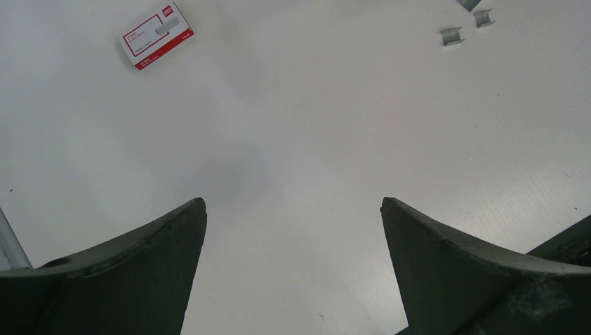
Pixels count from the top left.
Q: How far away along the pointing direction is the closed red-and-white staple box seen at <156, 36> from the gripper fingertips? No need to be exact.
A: about 8in
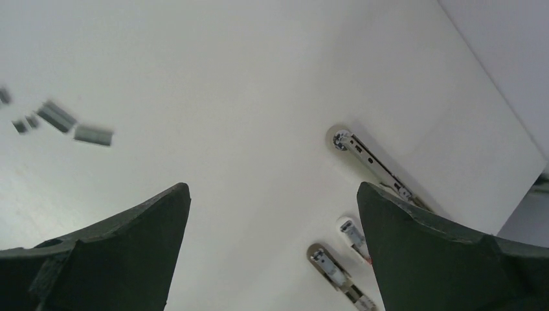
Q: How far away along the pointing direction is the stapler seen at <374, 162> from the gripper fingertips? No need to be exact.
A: about 5in
